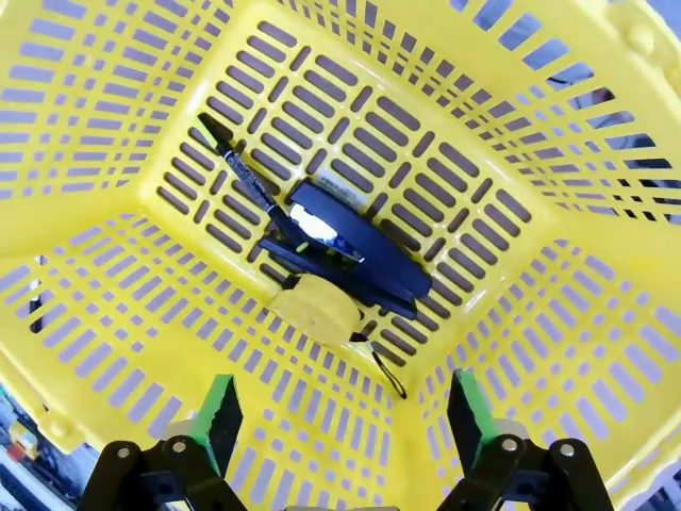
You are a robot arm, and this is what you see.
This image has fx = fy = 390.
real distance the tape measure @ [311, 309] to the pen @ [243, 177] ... 0.103m
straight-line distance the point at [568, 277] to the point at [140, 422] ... 0.256m
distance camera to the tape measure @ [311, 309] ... 0.268m
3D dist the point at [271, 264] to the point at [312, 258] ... 0.041m
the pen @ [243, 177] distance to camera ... 0.258m
